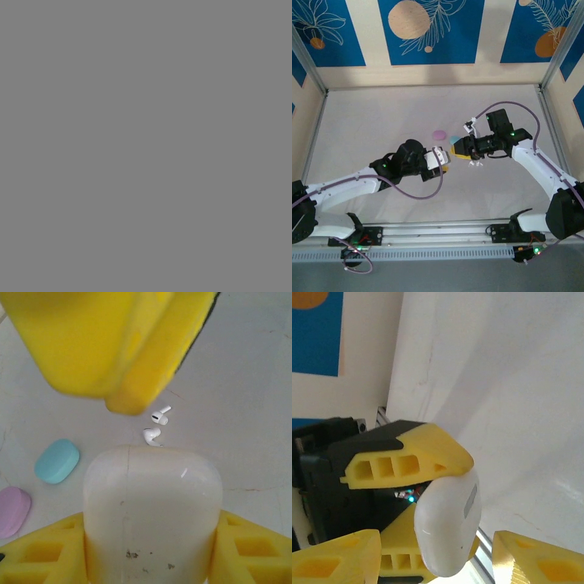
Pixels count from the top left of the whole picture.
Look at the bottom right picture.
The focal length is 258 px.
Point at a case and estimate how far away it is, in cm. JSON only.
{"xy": [449, 525], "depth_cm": 10.2}
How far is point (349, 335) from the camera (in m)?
0.653
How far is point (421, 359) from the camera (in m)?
0.540
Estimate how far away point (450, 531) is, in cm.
10.2
